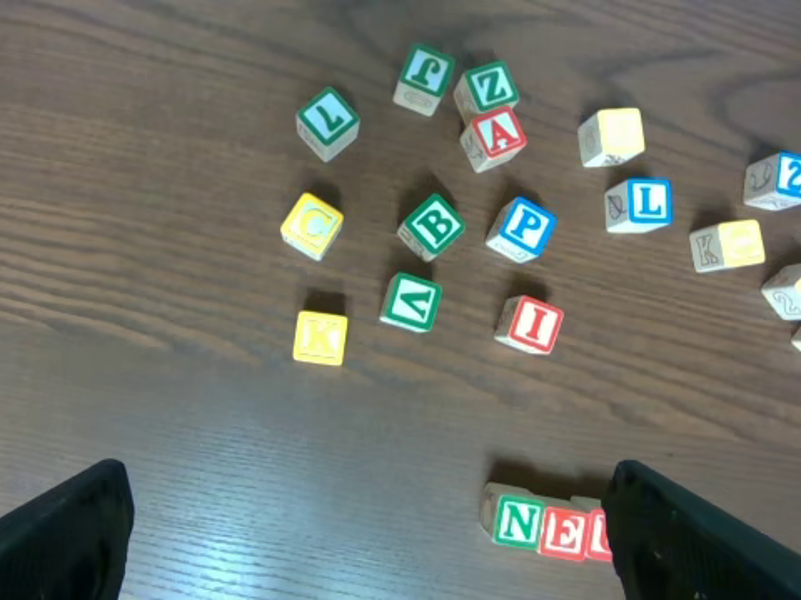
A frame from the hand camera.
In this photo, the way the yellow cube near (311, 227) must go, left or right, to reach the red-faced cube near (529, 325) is right.
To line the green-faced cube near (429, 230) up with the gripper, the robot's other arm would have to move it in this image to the left.
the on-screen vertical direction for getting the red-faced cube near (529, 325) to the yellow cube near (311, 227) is up
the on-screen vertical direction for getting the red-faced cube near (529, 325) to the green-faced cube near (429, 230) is up
